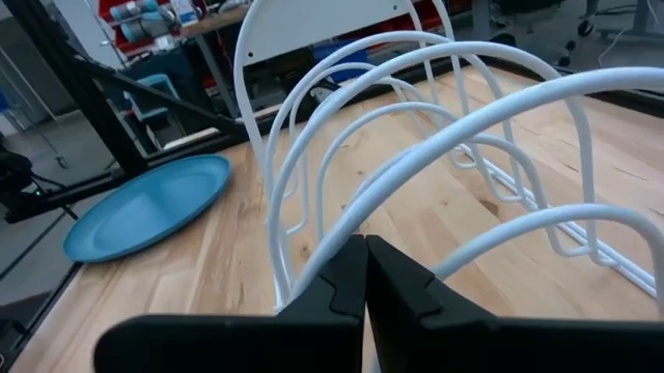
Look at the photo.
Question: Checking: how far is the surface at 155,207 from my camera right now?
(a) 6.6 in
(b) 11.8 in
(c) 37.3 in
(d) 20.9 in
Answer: (d)

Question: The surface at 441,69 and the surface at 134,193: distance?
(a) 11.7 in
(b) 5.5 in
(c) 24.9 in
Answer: (c)

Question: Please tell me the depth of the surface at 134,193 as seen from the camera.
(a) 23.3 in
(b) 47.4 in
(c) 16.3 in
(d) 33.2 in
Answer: (a)

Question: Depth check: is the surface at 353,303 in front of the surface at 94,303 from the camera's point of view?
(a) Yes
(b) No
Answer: (a)

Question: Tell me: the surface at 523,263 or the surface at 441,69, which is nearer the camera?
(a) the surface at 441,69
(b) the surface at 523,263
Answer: (b)

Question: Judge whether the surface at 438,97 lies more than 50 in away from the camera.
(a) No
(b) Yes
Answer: (a)

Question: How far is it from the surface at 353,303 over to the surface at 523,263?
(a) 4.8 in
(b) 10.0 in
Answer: (b)

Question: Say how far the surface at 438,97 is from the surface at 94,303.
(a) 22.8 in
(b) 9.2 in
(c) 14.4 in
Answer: (a)

